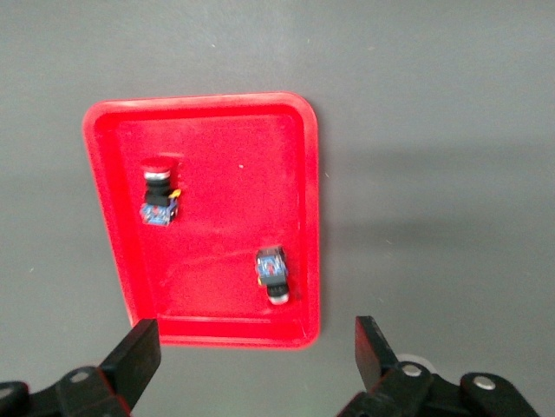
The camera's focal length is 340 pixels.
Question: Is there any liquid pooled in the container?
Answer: No, there is no liquid pooled in it.

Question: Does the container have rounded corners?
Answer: Yes, its corners are rounded.

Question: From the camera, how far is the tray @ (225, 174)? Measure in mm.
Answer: approx. 406 millimeters

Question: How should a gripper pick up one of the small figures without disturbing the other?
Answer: Close the jaws gently around one figure's body and lift it straight up.

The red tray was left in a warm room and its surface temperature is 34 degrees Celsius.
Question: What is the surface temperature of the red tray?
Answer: 34 degrees Celsius

